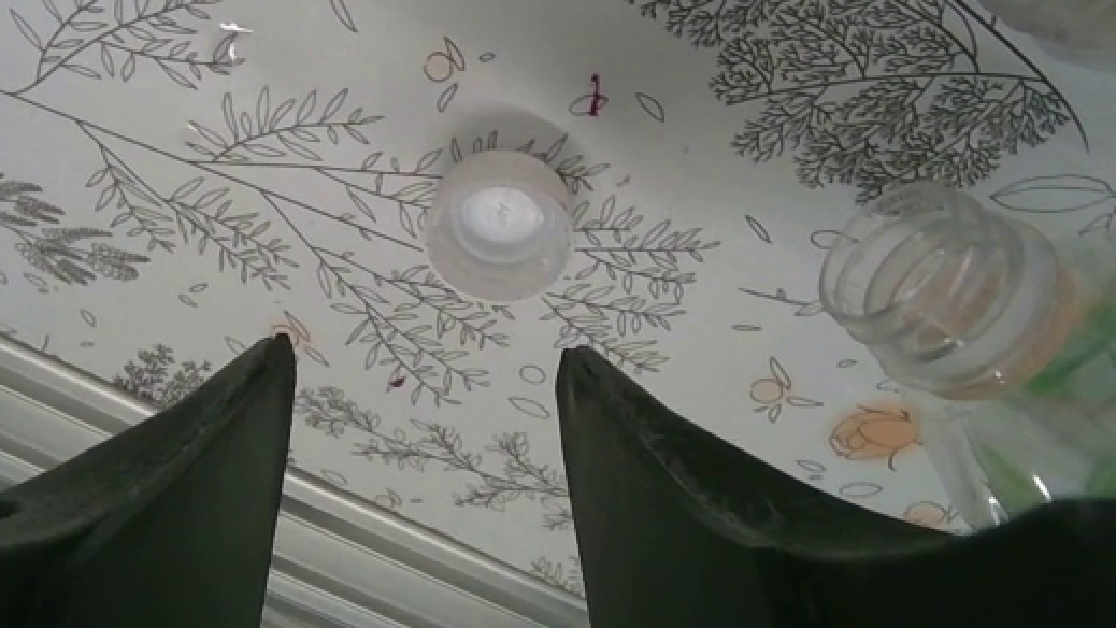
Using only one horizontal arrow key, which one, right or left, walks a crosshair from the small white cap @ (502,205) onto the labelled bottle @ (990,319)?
right
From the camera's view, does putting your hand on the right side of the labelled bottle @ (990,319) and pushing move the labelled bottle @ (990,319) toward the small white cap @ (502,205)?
yes
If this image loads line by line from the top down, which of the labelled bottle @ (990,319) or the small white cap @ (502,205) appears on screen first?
the small white cap
